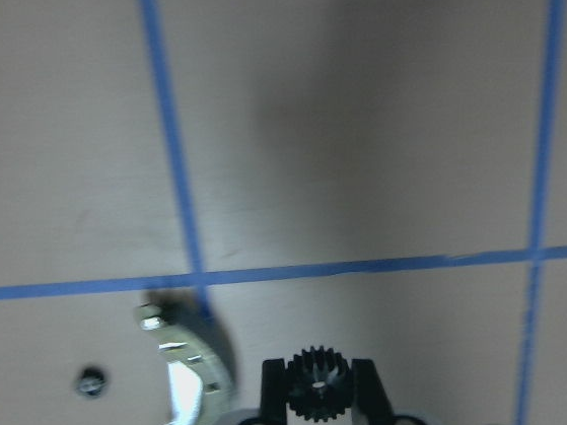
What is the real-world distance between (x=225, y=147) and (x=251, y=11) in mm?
82

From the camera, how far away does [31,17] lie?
27.2 centimetres

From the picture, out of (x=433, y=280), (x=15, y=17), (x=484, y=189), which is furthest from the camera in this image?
(x=433, y=280)

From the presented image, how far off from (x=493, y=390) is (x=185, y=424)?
24.5 centimetres

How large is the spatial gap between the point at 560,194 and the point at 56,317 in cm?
36.4

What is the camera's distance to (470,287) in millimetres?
343

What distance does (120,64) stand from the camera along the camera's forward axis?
0.283 metres

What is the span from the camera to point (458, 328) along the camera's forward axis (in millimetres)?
355

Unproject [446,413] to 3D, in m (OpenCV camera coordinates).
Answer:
(0.133, 0.164, 0.381)

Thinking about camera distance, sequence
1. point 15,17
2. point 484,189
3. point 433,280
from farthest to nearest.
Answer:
1. point 433,280
2. point 484,189
3. point 15,17

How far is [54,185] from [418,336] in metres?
0.279

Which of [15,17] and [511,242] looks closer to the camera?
[15,17]

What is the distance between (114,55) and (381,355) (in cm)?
28.0

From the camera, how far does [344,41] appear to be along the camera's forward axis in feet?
0.933

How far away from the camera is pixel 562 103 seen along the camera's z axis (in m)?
0.303

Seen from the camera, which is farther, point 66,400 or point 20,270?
point 66,400

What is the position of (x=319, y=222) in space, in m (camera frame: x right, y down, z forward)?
(0.024, 0.007, 0.322)

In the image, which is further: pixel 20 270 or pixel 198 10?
pixel 20 270

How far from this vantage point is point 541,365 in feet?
1.213

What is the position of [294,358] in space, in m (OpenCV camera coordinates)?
(0.004, 0.049, 0.157)

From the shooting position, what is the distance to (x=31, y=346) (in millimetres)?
342

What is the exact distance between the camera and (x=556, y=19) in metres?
0.286

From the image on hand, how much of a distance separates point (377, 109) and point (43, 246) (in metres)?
0.240
